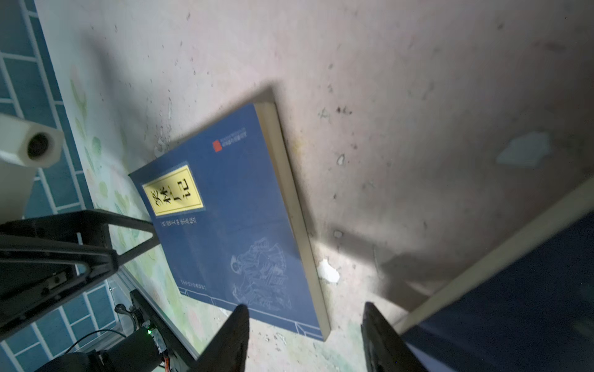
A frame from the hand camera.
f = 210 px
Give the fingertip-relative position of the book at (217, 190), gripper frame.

Left 5 centimetres, up 3 centimetres and forward 6 centimetres

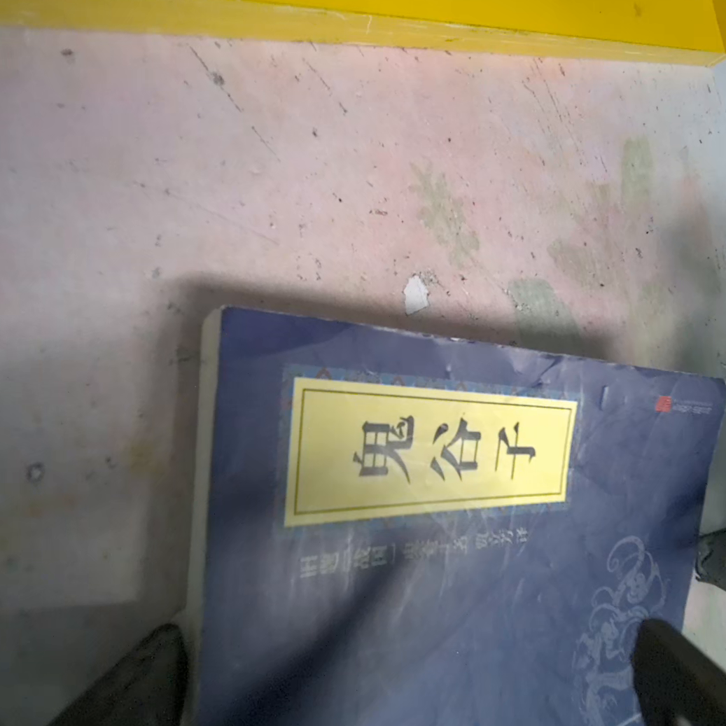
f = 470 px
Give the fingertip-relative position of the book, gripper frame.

Right 1 centimetre, up 1 centimetre and forward 2 centimetres

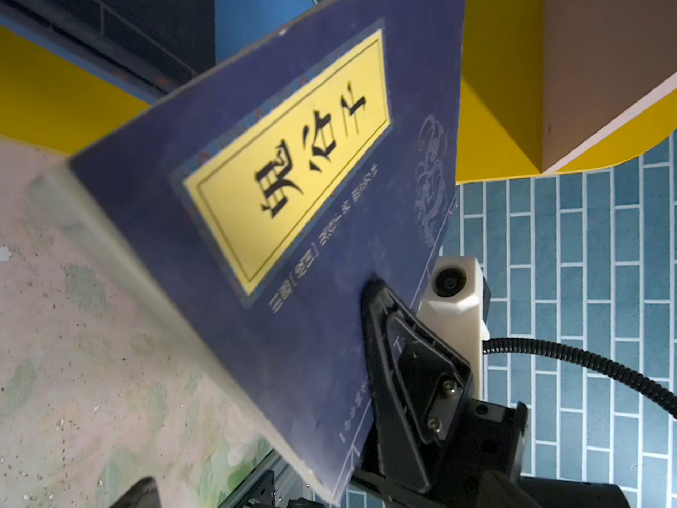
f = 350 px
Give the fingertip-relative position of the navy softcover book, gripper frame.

Left 1 centimetre, up 7 centimetres and forward 3 centimetres

